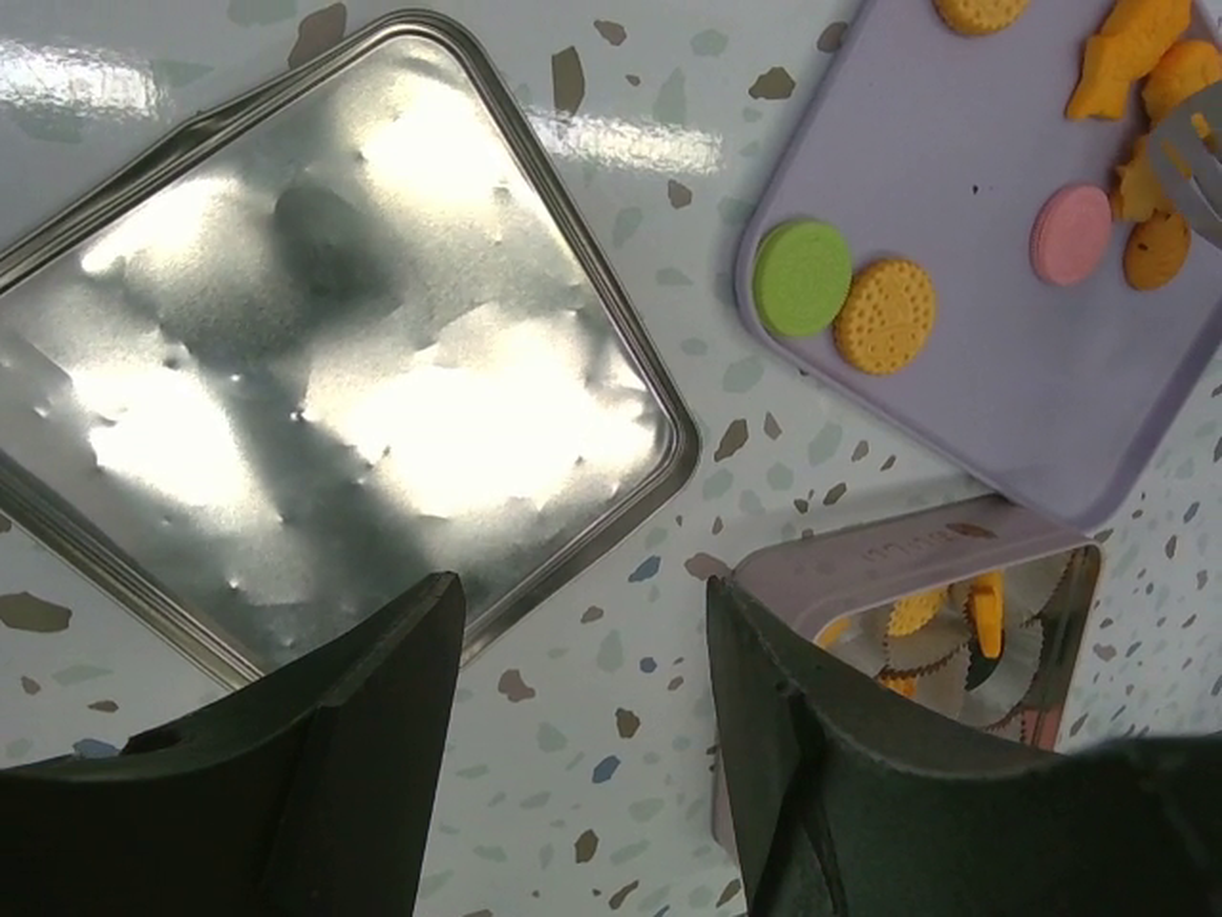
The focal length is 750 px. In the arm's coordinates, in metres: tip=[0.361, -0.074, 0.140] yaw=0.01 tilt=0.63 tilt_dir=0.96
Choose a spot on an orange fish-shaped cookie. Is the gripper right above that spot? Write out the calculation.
Orange fish-shaped cookie: pixel (1127, 58)
Spot straight below the gripper: (452, 420)
Gap right in the picture ≈ 0.284 m
Gap up in the picture ≈ 0.131 m
Picture right, in the arm's axes = (cos(yaw), sin(yaw)) = (cos(0.01), sin(0.01)) = (1.000, 0.010)
Picture up, in the arm's axes = (-sin(yaw), cos(yaw)) = (-0.010, 1.000)
Move = gap right * picture right + gap up * picture up = 0.284 * (1.000, 0.010) + 0.131 * (-0.010, 1.000) = (0.283, 0.134) m
Target = tip + move = (0.361, -0.074) + (0.283, 0.134) = (0.644, 0.060) m
Length of the move = sqrt(0.283^2 + 0.134^2) = 0.313 m
Lined up (within 0.02 m)? 0.313 >= 0.02, so no
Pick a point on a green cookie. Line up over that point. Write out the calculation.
Green cookie: pixel (802, 277)
Spot straight below the gripper: (452, 420)
Gap right in the picture ≈ 0.133 m
Gap up in the picture ≈ 0.045 m
Picture right, in the arm's axes = (cos(yaw), sin(yaw)) = (cos(0.01), sin(0.01)) = (1.000, 0.010)
Picture up, in the arm's axes = (-sin(yaw), cos(yaw)) = (-0.010, 1.000)
Move = gap right * picture right + gap up * picture up = 0.133 * (1.000, 0.010) + 0.045 * (-0.010, 1.000) = (0.133, 0.046) m
Target = tip + move = (0.361, -0.074) + (0.133, 0.046) = (0.494, -0.028) m
Length of the move = sqrt(0.133^2 + 0.046^2) = 0.141 m
Lined up before the move (within 0.02 m)? 0.141 >= 0.02, so no
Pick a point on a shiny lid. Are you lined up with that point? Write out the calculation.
Shiny lid: pixel (363, 363)
Spot straight below the gripper: (452, 420)
Gap right in the picture ≈ -0.028 m
Gap up in the picture ≈ 0.021 m
Picture right, in the arm's axes = (cos(yaw), sin(yaw)) = (cos(0.01), sin(0.01)) = (1.000, 0.010)
Picture up, in the arm's axes = (-sin(yaw), cos(yaw)) = (-0.010, 1.000)
Move = gap right * picture right + gap up * picture up = -0.028 * (1.000, 0.010) + 0.021 * (-0.010, 1.000) = (-0.028, 0.021) m
Target = tip + move = (0.361, -0.074) + (-0.028, 0.021) = (0.333, -0.053) m
Length of the move = sqrt((-0.028)^2 + 0.021^2) = 0.035 m
Lined up (within 0.02 m)? 0.035 >= 0.02, so no
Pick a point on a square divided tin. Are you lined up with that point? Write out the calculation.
Square divided tin: pixel (898, 558)
Spot straight below the gripper: (452, 420)
Gap right in the picture ≈ 0.186 m
Gap up in the picture ≈ -0.077 m
Picture right, in the arm's axes = (cos(yaw), sin(yaw)) = (cos(0.01), sin(0.01)) = (1.000, 0.010)
Picture up, in the arm's axes = (-sin(yaw), cos(yaw)) = (-0.010, 1.000)
Move = gap right * picture right + gap up * picture up = 0.186 * (1.000, 0.010) + (-0.077) * (-0.010, 1.000) = (0.187, -0.075) m
Target = tip + move = (0.361, -0.074) + (0.187, -0.075) = (0.548, -0.149) m
Length of the move = sqrt(0.187^2 + (-0.075)^2) = 0.201 m
Lined up (within 0.02 m)? 0.201 >= 0.02, so no
